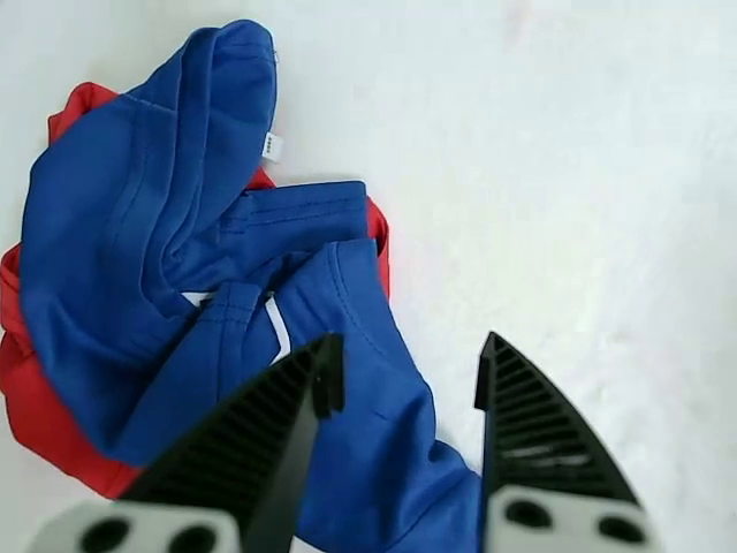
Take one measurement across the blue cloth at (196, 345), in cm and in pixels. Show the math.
Real size ≈ 13.7 cm
Opposite edges: (62, 399), (377, 274)
Size in pixels = √((377 − 62)² + (399 − 274)²) = 339 px
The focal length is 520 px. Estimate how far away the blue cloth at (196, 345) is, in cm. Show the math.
Depth = focal length × real size / size in pixels = 520 × 13.7 / 339 = 21.0 cm
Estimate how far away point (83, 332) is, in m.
0.216
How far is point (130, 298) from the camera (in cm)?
20.4
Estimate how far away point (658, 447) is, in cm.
24.6
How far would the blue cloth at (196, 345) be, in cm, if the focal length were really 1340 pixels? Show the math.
Depth = focal length × real size / size in pixels = 1340 × 13.7 / 339 = 54.2 cm
